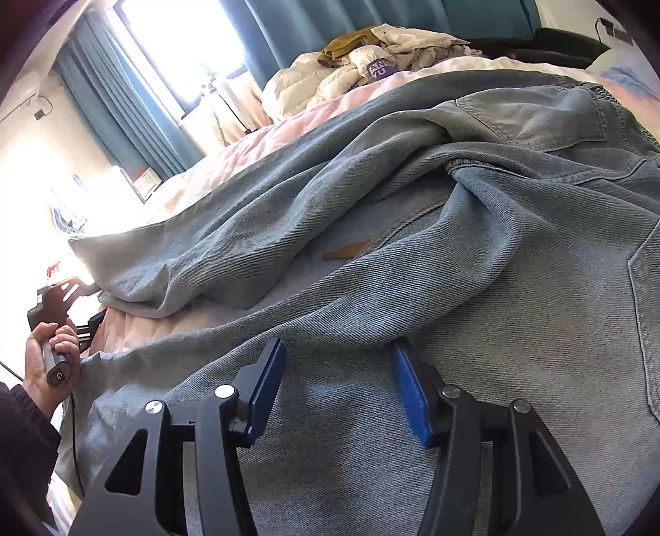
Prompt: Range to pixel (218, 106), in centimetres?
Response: 97.2 centimetres or so.

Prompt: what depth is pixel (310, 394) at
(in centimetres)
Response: I'd estimate 11.3 centimetres.

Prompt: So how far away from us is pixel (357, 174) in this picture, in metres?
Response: It's roughly 0.163 metres from the lens.

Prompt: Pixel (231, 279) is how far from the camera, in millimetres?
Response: Its depth is about 175 millimetres.

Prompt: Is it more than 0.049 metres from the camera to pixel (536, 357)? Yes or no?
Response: yes

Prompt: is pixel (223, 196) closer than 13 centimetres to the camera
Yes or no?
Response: no

